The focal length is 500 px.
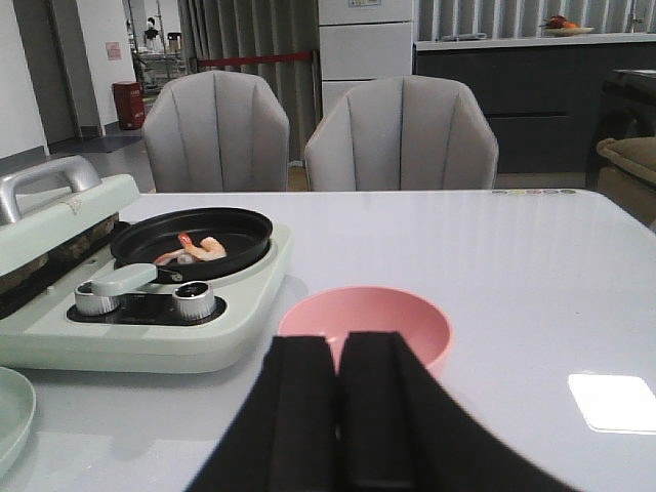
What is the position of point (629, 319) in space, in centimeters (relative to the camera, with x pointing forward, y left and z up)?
(49.2, -29.4, -8.2)

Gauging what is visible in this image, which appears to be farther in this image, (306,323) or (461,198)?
(461,198)

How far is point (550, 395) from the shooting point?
39.6 cm

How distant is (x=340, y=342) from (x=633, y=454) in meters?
0.22

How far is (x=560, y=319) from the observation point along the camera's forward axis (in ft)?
1.63

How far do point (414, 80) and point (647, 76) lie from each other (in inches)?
39.00

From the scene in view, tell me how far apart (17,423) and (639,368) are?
491 millimetres

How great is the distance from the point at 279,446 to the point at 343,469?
1.0cm

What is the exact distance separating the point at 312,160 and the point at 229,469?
1235 millimetres

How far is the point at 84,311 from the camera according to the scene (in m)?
0.41

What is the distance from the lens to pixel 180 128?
1.76 metres

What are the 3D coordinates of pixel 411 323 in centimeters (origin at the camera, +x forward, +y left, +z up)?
(42.1, -7.2, -7.4)

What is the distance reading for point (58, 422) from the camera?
384 millimetres

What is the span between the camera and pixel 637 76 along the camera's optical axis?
1.84 m

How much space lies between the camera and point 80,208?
1.611 ft

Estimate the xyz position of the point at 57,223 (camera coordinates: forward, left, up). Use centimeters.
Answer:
(45.7, 24.0, 0.9)

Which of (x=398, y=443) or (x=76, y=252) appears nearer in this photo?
(x=398, y=443)

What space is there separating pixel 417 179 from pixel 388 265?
29.72 inches

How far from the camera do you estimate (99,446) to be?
361 mm

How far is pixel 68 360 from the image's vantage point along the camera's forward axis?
0.40 meters

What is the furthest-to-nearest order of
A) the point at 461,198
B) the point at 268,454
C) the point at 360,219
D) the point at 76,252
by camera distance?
1. the point at 461,198
2. the point at 360,219
3. the point at 76,252
4. the point at 268,454

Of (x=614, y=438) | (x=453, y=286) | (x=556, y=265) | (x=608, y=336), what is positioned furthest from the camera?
(x=556, y=265)

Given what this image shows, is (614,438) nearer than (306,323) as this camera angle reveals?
Yes
